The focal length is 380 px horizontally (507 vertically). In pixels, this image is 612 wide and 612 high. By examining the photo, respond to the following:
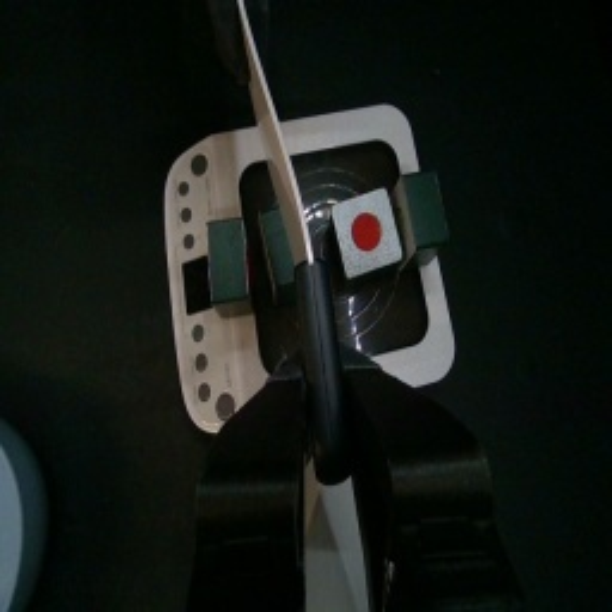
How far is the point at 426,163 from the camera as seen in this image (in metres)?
0.289

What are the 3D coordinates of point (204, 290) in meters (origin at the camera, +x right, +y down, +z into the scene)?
(-0.068, -0.009, 0.251)

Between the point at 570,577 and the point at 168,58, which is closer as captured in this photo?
the point at 570,577

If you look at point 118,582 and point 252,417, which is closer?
point 252,417

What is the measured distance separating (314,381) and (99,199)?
0.846 ft

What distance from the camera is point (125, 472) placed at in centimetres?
25.6

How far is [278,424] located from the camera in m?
0.086

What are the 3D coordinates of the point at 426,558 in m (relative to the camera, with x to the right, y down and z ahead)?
(0.022, 0.035, 0.069)

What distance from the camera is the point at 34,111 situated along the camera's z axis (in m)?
0.305

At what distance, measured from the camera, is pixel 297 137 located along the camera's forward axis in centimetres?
27.9

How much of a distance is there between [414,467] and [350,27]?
0.311 meters

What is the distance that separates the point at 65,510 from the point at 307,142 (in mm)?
254

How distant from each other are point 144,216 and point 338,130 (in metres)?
0.156

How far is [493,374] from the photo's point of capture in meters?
0.261

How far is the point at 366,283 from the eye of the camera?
0.808 feet

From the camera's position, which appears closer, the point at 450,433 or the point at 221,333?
the point at 450,433

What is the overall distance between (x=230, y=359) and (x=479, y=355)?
0.562 ft

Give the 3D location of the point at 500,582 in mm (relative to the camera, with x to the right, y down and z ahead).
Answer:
(34, 36, 65)

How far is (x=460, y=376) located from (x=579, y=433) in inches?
3.43

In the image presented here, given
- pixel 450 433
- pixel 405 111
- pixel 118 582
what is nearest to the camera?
pixel 450 433

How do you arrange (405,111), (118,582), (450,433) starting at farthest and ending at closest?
1. (405,111)
2. (118,582)
3. (450,433)

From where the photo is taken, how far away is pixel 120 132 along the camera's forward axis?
30.2 centimetres

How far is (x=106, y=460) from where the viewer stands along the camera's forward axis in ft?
0.843
